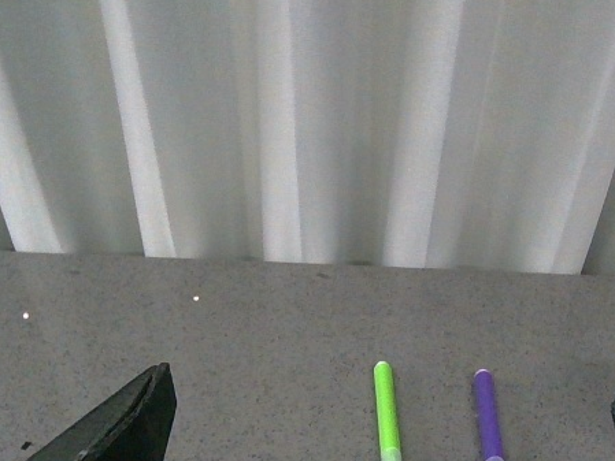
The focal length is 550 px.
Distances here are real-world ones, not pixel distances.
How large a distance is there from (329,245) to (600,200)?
1.028ft

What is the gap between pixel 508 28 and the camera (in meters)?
0.54

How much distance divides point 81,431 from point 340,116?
0.53 m

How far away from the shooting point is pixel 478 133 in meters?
0.59

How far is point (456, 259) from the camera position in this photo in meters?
0.67

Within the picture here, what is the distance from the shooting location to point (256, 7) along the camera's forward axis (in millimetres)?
534

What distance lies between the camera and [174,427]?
16.93 inches

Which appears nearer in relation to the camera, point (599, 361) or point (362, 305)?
point (599, 361)

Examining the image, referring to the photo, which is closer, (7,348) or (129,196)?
(7,348)

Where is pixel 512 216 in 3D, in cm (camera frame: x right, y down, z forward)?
(24.8, -1.6, 64.7)

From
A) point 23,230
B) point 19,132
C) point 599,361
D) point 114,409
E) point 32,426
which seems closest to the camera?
point 114,409

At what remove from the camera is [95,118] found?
62.9 centimetres

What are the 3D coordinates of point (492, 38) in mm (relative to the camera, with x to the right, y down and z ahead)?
(181, -187, 538)

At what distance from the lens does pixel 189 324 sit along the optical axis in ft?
1.81

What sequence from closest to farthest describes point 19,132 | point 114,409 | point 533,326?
point 114,409 < point 533,326 < point 19,132

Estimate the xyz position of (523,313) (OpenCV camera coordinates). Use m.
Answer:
(0.234, 0.090, 0.572)

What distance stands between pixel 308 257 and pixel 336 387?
0.21 meters

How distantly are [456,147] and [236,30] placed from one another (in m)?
0.25

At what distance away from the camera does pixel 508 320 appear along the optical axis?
55.9cm

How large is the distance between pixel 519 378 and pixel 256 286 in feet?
0.96

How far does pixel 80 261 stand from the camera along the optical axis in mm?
661

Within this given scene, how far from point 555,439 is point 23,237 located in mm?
618

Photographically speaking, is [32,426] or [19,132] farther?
[19,132]
